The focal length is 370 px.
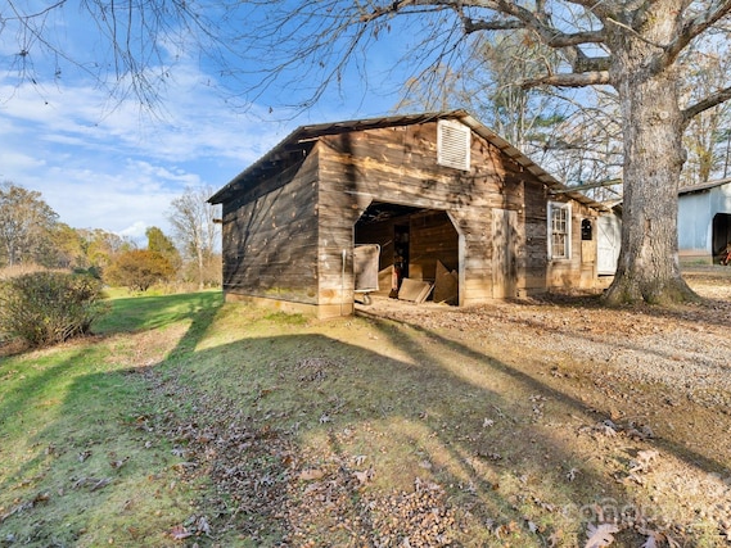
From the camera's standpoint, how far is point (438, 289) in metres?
11.3

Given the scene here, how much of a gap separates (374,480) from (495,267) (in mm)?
8100

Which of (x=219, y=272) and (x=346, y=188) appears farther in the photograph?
(x=219, y=272)

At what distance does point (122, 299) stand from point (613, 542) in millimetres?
22104

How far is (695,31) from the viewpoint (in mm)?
5772

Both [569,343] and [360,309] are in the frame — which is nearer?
[569,343]

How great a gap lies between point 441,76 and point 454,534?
773cm

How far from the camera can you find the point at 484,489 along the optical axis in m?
2.50

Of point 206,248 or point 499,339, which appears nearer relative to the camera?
point 499,339

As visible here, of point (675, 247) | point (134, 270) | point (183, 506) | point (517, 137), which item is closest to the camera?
point (183, 506)

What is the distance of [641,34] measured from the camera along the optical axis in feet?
22.4

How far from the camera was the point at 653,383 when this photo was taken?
367 centimetres

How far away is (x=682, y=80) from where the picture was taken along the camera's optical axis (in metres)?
12.7

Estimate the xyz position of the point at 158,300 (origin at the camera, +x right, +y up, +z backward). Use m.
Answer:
(-9.24, -1.21, -17.06)

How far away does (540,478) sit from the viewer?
2508 mm

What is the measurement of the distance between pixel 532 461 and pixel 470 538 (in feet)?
2.72

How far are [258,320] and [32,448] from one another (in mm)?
4614

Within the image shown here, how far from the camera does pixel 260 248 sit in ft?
33.2

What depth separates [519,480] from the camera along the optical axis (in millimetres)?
2512

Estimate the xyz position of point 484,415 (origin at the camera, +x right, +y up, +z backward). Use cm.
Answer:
(110, -130, -340)

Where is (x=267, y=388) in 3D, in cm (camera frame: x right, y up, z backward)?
(-124, -146, -482)

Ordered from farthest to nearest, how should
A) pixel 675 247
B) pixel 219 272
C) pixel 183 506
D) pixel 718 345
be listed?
pixel 219 272
pixel 675 247
pixel 718 345
pixel 183 506

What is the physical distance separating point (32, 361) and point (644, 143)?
480 inches
